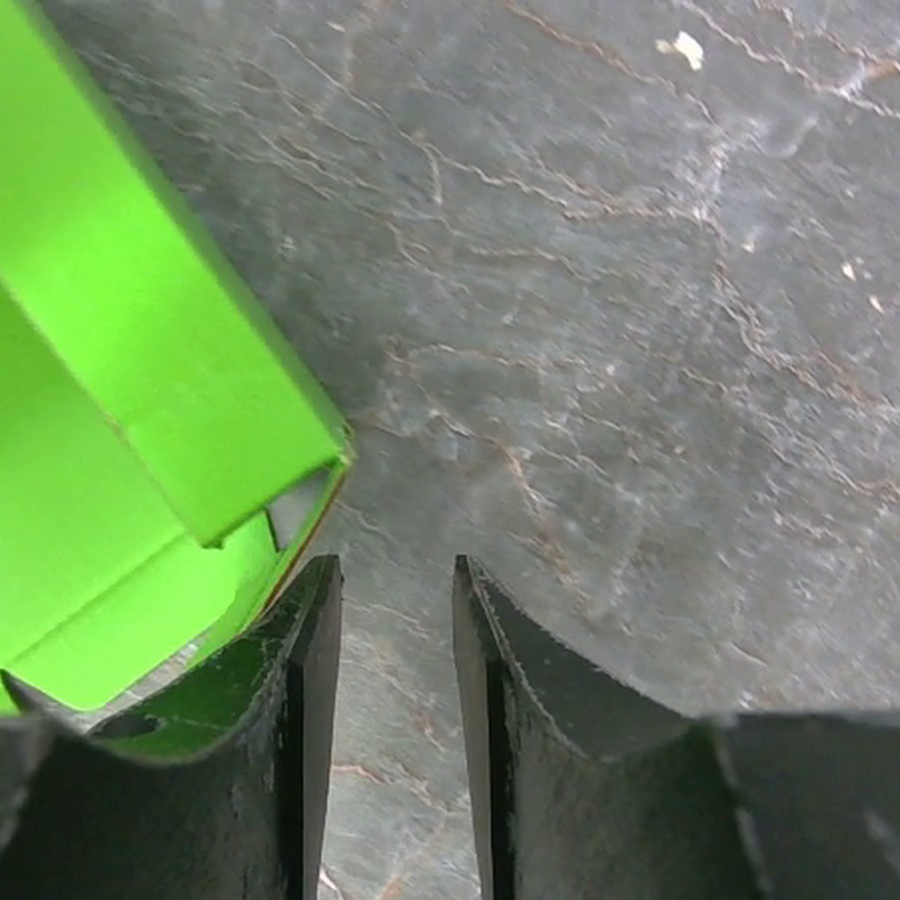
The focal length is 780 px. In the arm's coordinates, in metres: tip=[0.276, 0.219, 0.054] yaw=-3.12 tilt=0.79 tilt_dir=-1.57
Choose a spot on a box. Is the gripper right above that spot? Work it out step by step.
Box: at (60, 459)
Going straight down, the gripper lands at: (390, 540)
Gap right in the picture ≈ -0.078 m
Gap up in the picture ≈ 0.020 m
Picture right, in the arm's axes = (cos(yaw), sin(yaw)) = (cos(-3.12), sin(-3.12)) = (-1.000, -0.022)
Picture up, in the arm's axes = (-sin(yaw), cos(yaw)) = (0.022, -1.000)
Move = gap right · picture right + gap up · picture up = -0.078 · (-1.000, -0.022) + 0.020 · (0.022, -1.000) = (0.078, -0.018) m
New position = tip + move = (0.276, 0.219) + (0.078, -0.018) = (0.354, 0.201) m
Length of the move = √(0.078² + (-0.018)²) = 0.080 m
Lined up (within 0.02 m)? 0.080 ≥ 0.02, so no
